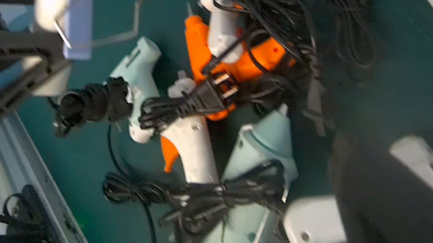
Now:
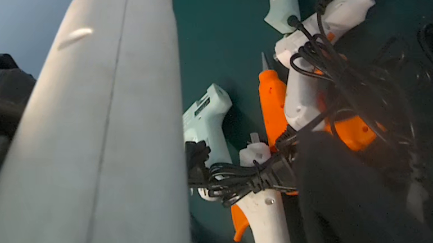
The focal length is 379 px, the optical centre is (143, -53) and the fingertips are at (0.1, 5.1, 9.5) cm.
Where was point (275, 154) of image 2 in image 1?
[200, 82]
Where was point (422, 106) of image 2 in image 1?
[319, 26]
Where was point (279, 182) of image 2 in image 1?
[204, 105]
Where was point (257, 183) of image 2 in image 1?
[184, 109]
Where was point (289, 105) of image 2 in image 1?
[212, 38]
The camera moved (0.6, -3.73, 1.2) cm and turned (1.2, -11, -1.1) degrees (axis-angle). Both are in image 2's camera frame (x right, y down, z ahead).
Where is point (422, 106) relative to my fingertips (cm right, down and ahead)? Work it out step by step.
Match in image 1: (319, 26)
Lens distortion: small
Corrected for the turn = (319, 26) rotated by (-1.2, 11, 1.1) degrees = (417, 49)
Shift in y = 49 - 106 = -57 px
Pixels from centre = 49 - (-53) = 102 px
Depth = (focal length * move down - pixels from centre * move ahead) / shift = (379 * (-3.73) - 102 * 1.2) / (-57) = (-1413.67 - 122.4) / (-57) = -1536.07 / (-57) = 26.9 cm
Right of the camera: about 19.8 cm
Down from the camera: about 10.6 cm
Offset = (right, down, depth) - fingertips = (19.8, 10.6, 26.9) - (0.1, 5.1, 9.5) = (19.7, 5.5, 17.4) cm
Between the fingers? no
